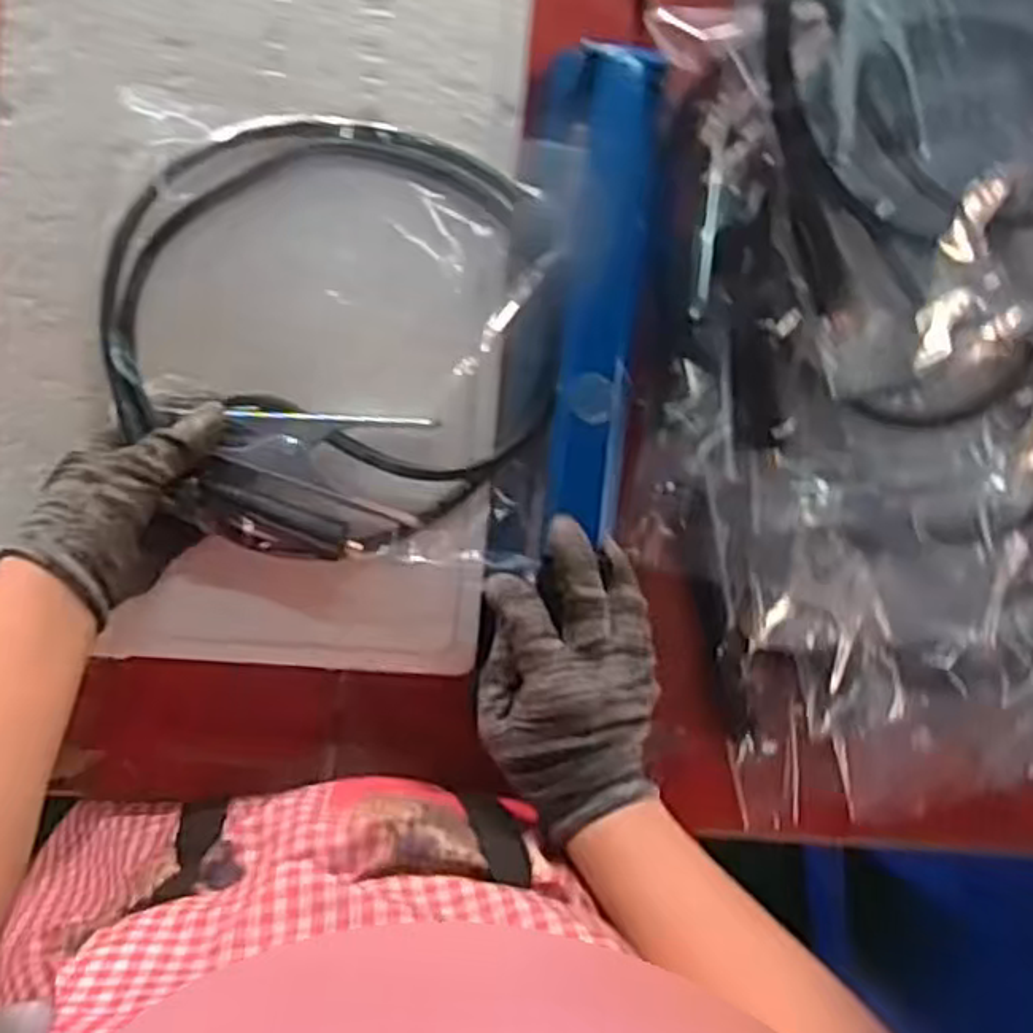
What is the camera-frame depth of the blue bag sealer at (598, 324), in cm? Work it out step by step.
Opposite edges: (584, 43), (534, 574)
Real size parallel to the image plane ≈ 29.7 cm
Size in the image = sqrt((584 - 534)^2 + (574 - 43)^2) = 533 px
Focal length ≈ 1010 px
Depth = focal length * real size / size in the image = 1010 * 29.7 / 533 = 56.3 cm
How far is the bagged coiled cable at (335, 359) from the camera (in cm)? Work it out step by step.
Opposite edges: (99, 338), (559, 338)
Real size parallel to the image plane ≈ 24.8 cm
Size in the image = 559 - 99 = 460 px
Depth = focal length * real size / size in the image = 1010 * 24.8 / 460 = 54.5 cm
